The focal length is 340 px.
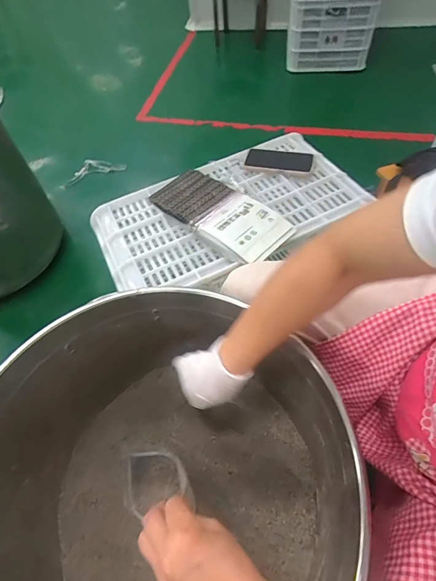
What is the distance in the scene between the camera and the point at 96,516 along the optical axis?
0.676 metres

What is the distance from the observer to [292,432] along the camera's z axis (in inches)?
25.77

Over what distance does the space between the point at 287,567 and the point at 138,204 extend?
2.496 feet

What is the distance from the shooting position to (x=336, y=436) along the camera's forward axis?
1.486 ft

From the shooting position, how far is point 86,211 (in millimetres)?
1479

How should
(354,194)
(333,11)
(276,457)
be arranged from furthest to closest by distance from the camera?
(333,11) > (354,194) > (276,457)

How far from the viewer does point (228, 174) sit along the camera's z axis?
86.1cm

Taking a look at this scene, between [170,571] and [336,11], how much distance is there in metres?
2.354

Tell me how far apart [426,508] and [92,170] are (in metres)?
1.628

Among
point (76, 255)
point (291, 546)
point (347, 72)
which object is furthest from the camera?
point (347, 72)

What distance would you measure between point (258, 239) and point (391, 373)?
0.333 meters

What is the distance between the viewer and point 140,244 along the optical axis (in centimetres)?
74.6

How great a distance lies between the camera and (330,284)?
0.353 metres

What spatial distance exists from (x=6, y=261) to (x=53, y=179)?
541 millimetres

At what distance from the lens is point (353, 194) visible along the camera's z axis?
78.1cm

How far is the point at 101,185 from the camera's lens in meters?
1.537

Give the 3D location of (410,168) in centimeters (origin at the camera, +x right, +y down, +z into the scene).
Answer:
(41.6, -26.4, 74.3)

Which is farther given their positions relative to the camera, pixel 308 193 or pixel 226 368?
pixel 308 193

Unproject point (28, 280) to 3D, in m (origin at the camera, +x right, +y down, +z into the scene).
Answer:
(-0.670, -0.034, 1.216)

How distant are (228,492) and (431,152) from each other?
80.0 centimetres

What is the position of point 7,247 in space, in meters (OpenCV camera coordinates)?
(-0.681, -0.140, 1.113)

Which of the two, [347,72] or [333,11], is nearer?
[333,11]

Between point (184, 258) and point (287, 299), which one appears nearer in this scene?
point (287, 299)
